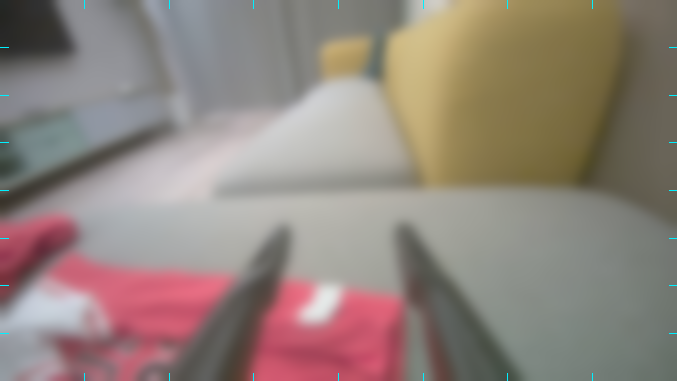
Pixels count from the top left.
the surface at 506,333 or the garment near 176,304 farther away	garment near 176,304
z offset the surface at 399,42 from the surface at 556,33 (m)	0.97
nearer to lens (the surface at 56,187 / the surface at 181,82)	surface at 56,187
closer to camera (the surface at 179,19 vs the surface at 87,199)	surface at 87,199
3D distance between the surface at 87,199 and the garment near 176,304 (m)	1.91
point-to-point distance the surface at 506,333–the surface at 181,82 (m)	4.46
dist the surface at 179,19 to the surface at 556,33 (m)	4.34
